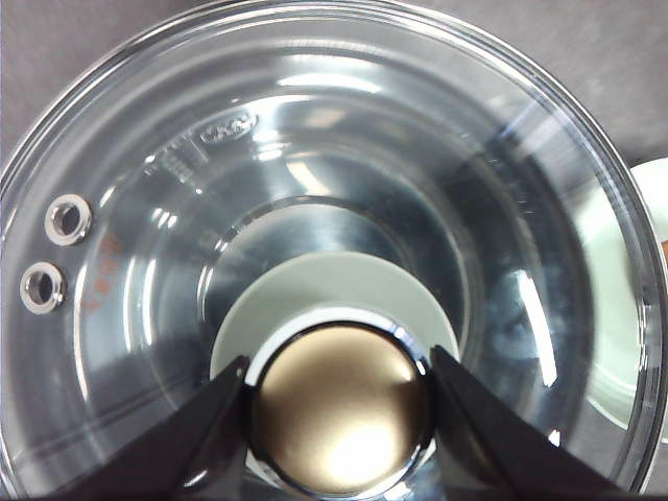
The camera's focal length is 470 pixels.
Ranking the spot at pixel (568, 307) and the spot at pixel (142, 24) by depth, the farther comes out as the spot at pixel (142, 24).
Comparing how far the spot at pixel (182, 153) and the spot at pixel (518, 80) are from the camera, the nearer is the spot at pixel (518, 80).
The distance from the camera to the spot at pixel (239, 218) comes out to 28.1 cm.
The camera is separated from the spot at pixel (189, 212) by 24.9 cm.
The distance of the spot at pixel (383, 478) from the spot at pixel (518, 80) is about 13.8 cm.
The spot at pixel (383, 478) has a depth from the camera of 10.3 cm.
